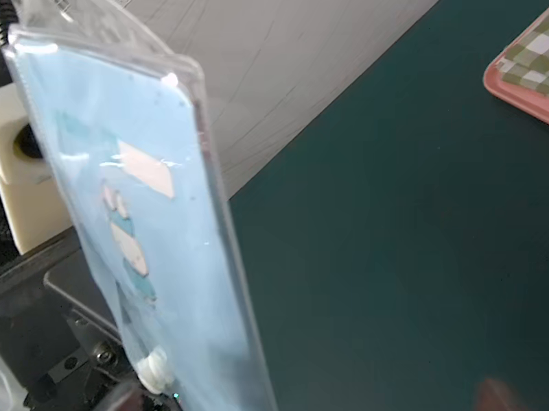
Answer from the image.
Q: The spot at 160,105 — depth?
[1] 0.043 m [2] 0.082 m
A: [2]
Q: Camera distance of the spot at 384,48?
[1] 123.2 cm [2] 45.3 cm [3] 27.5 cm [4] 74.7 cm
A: [4]
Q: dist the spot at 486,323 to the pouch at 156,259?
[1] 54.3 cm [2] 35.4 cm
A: [2]
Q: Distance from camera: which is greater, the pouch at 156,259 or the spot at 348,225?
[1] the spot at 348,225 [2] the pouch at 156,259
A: [1]
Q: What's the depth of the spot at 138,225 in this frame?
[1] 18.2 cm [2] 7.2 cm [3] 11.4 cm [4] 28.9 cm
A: [3]
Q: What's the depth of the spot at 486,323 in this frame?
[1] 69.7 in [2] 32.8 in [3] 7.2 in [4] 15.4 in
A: [4]
